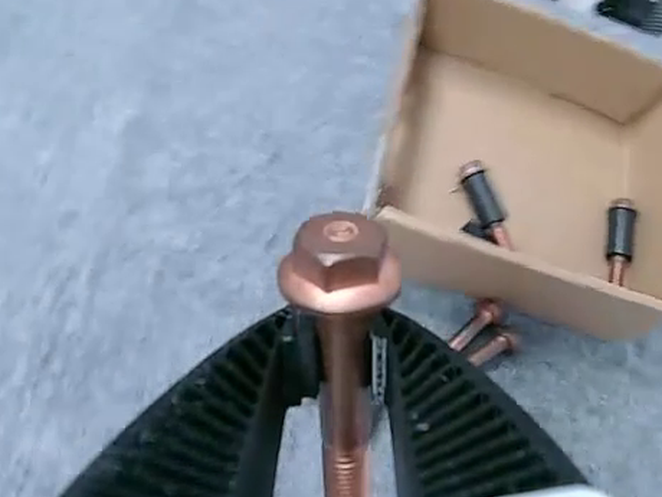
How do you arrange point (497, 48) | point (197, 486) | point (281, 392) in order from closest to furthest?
point (197, 486) < point (281, 392) < point (497, 48)

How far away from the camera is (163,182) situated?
0.393 metres

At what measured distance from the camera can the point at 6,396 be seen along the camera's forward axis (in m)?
0.331

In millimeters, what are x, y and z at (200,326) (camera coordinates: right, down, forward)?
(-70, 42, 359)

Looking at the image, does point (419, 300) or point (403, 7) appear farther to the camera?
point (403, 7)

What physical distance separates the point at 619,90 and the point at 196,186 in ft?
0.977

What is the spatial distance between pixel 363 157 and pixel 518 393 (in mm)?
171

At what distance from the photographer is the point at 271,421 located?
111 millimetres

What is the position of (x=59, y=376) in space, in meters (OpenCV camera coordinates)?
(-0.135, 0.063, 0.338)

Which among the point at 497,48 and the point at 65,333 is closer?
the point at 65,333

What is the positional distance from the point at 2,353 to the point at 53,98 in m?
0.159

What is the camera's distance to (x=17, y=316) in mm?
347

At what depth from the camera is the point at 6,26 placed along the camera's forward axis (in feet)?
1.386

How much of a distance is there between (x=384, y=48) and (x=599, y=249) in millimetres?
205

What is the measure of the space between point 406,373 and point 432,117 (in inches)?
14.14

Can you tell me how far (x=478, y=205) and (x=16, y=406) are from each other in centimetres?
27.6

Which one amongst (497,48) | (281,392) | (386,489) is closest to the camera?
(281,392)

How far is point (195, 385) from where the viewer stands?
10.6 centimetres

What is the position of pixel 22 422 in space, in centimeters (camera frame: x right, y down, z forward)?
(-14.8, 8.3, 32.7)

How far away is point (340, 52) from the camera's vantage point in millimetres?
460

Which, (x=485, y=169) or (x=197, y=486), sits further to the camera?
(x=485, y=169)

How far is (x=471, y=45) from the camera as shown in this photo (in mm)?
440

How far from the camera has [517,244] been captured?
414 millimetres
